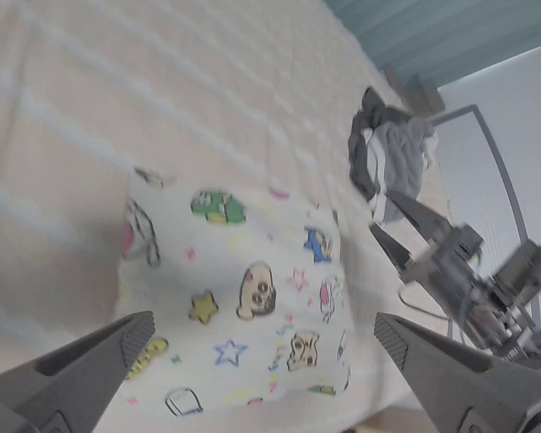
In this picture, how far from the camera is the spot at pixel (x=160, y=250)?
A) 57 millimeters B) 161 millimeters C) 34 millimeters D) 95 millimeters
B) 161 millimeters
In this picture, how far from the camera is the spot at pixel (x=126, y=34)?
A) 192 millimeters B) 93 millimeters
A) 192 millimeters
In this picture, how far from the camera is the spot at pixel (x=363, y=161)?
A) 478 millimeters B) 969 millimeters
A) 478 millimeters
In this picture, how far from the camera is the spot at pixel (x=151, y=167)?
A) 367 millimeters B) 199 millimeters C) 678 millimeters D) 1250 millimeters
B) 199 millimeters
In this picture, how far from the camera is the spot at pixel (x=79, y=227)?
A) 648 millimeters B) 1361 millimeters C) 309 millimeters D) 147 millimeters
D) 147 millimeters
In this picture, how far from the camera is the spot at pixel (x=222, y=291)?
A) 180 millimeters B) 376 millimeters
A) 180 millimeters
